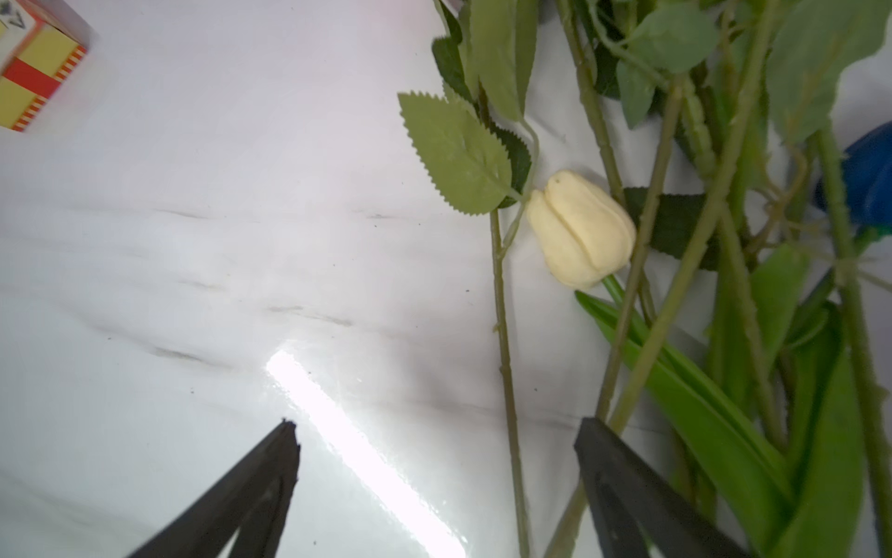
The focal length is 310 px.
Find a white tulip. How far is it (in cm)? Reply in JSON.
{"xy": [583, 227], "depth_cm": 11.1}
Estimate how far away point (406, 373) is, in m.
0.145
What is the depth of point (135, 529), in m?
0.154
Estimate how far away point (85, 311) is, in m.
0.173
